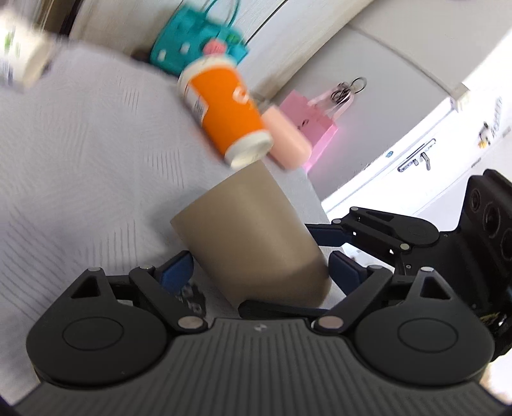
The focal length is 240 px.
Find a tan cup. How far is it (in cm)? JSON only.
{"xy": [244, 231], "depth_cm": 12.7}
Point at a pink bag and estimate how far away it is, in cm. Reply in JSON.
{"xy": [310, 116], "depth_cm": 95.7}
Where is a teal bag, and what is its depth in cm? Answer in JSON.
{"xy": [180, 42], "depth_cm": 61.0}
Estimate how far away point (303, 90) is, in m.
1.106
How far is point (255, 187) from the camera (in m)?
0.132
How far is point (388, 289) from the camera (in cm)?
8.1
